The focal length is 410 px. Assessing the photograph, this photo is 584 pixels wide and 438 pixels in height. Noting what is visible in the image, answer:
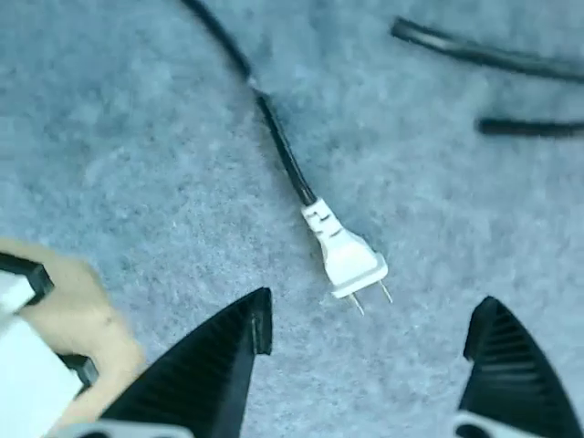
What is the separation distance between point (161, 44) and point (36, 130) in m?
0.058

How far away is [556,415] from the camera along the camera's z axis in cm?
7.7

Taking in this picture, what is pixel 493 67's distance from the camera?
0.474 ft

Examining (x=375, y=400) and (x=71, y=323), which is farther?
(x=375, y=400)

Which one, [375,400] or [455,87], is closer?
[455,87]

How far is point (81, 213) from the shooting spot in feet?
0.539

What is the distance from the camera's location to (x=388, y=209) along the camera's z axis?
0.165 metres

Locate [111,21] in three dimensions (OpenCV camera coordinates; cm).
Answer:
(-6.3, -6.6, 13.7)

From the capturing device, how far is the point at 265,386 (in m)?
0.203

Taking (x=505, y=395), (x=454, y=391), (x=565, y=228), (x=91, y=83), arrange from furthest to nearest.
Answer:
(x=454, y=391)
(x=565, y=228)
(x=91, y=83)
(x=505, y=395)

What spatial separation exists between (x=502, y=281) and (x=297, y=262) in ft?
0.293

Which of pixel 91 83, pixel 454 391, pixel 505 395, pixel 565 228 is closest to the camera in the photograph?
pixel 505 395

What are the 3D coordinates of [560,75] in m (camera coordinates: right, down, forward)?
(0.090, -0.051, 0.144)

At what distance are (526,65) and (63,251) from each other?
0.625 ft

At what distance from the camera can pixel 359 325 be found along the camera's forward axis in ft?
0.617

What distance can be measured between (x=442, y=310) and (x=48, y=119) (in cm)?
17.6

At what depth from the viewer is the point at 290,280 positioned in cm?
17.8

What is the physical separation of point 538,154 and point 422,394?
12.6cm

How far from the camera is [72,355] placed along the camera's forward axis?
19.3 cm

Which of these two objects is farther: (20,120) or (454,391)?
(454,391)

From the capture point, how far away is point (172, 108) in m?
0.148

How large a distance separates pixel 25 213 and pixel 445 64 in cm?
17.0

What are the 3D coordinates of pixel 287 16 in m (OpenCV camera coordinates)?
(-0.005, -0.067, 0.137)
